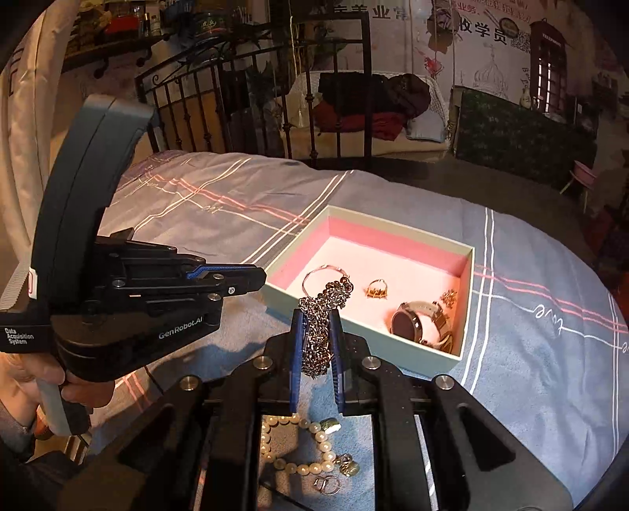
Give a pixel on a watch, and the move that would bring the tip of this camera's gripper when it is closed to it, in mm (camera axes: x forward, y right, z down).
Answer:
(409, 322), offset (73, 85, 26)

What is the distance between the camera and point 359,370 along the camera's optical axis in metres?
0.073

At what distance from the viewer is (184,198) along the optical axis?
20.61 inches

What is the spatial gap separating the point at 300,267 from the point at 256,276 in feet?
0.420

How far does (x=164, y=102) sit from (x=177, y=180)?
2.907 ft

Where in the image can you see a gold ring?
(377, 290)

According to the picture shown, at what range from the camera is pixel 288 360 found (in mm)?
78

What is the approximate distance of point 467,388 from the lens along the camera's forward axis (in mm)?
170

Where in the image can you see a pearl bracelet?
(291, 444)

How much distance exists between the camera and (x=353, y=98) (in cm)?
136.8

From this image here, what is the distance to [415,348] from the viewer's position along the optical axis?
17.1 centimetres

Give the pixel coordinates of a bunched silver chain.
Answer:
[320,334]

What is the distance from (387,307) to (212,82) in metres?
1.235

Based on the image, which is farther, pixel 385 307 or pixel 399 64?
pixel 399 64

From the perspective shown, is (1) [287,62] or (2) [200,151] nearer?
(2) [200,151]

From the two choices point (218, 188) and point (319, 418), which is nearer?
point (319, 418)

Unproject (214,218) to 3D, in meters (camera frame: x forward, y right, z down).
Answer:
(0.440, -0.193, -0.069)

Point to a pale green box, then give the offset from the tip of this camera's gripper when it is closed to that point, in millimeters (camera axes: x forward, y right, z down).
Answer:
[440,360], offset (35, 102, 50)

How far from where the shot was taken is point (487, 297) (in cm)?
24.5

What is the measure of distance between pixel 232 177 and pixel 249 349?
47.3 centimetres

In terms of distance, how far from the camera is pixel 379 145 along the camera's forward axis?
1.307m

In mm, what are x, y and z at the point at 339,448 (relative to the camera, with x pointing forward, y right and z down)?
(149, 21, 157)

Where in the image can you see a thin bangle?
(322, 271)
